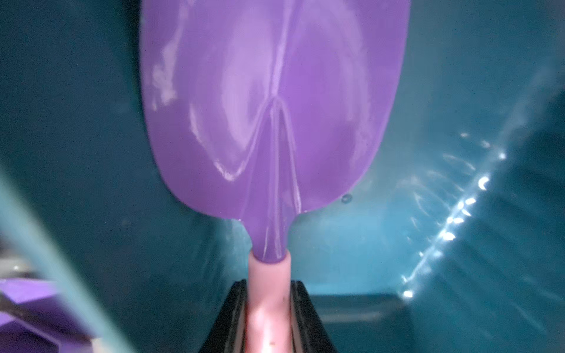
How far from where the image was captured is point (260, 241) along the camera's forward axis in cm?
8.2

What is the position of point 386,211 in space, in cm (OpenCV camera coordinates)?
(6.5, 1.8, 11.3)

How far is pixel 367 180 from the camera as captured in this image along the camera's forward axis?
0.338ft

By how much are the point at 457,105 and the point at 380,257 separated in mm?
93

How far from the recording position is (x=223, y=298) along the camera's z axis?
0.396 feet

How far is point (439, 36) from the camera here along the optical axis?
0.07 m

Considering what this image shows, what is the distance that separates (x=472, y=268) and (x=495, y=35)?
0.11m

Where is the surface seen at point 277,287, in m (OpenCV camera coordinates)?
(0.002, 0.040, 0.079)

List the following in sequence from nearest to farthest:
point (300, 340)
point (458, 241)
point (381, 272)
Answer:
point (300, 340) < point (458, 241) < point (381, 272)

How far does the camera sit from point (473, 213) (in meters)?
0.11

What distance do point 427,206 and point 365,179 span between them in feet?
0.14

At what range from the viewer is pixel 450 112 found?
0.281ft

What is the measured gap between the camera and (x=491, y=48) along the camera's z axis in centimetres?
7.4

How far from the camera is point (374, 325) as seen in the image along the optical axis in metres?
0.15

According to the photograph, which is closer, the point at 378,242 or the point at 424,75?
the point at 424,75

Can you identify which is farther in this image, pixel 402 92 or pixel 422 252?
pixel 422 252
